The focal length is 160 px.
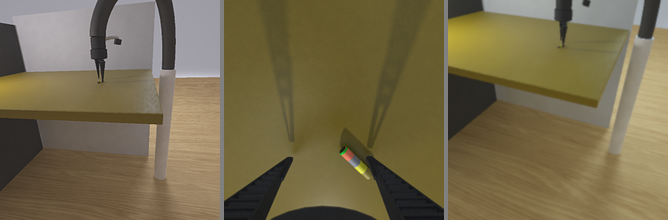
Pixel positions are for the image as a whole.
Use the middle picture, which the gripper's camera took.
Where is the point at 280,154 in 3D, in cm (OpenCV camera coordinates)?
(-6.2, 5.1, 17.9)

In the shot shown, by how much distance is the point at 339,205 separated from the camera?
0.19 m

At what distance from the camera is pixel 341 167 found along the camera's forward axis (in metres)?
0.18

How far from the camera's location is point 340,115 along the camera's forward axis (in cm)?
16.7

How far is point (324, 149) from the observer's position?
0.18 m

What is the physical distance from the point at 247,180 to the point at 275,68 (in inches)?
5.44

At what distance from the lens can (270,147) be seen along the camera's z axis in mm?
178

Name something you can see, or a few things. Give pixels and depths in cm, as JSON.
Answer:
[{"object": "battery", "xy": [356, 162], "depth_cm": 16.7}]

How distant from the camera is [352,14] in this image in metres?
0.15

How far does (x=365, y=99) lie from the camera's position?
0.16m

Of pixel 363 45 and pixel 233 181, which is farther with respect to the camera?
pixel 233 181

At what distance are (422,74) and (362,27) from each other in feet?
0.25

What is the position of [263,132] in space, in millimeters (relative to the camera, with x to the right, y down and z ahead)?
(-79, 25, 174)

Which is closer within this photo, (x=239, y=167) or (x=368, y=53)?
(x=368, y=53)

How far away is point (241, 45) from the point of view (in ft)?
0.51

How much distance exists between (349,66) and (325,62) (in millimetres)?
24

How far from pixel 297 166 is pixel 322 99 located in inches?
3.36
